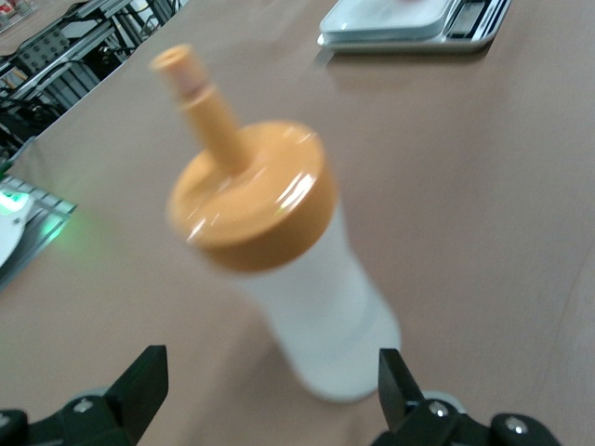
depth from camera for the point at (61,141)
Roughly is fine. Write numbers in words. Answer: Five hundred sixty-one millimetres.
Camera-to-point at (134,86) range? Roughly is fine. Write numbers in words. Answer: Five hundred ninety-nine millimetres.
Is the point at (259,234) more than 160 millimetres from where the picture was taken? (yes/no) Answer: No.
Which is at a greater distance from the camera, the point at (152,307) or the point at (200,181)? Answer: The point at (152,307).
